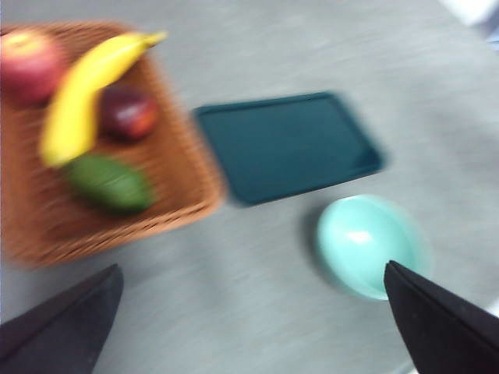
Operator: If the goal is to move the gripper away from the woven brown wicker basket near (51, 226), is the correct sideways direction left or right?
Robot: right
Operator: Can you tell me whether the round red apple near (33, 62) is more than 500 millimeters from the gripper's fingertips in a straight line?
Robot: no
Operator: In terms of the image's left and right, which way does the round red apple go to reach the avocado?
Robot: right
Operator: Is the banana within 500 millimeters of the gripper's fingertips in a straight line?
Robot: yes
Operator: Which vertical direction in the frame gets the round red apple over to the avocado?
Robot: down
